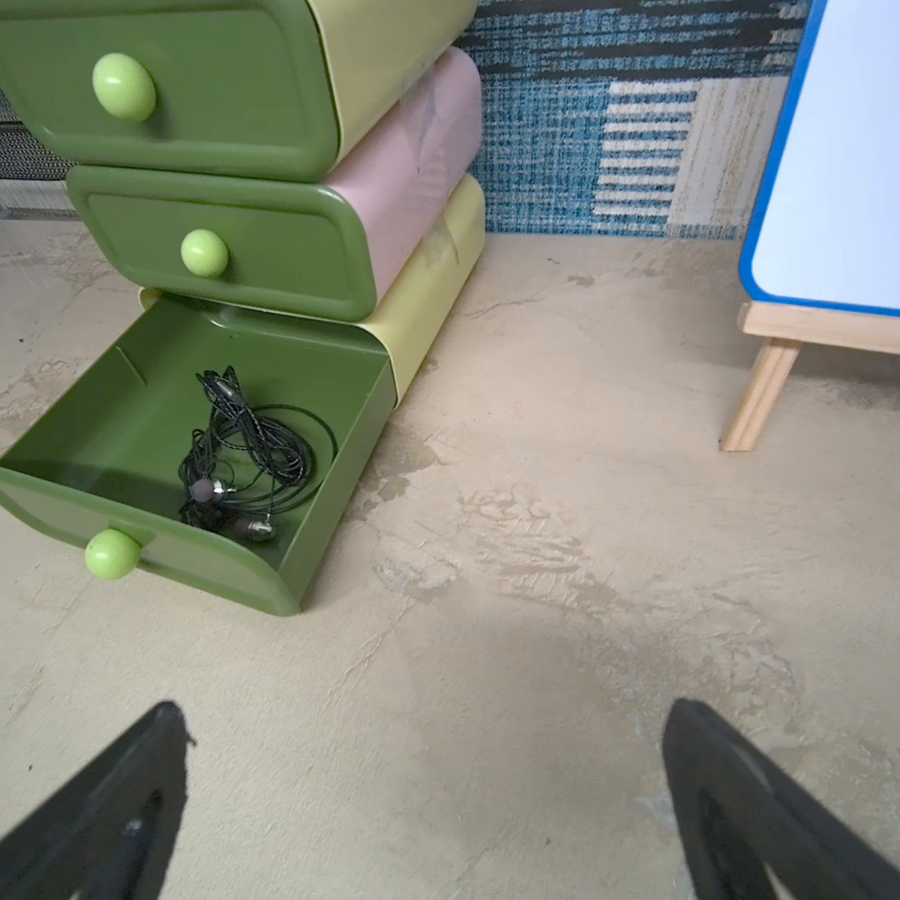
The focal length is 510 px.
Locate the pulled-out bottom drawer and estimate the distance from the camera (mm). x=92, y=436, 346 millimetres
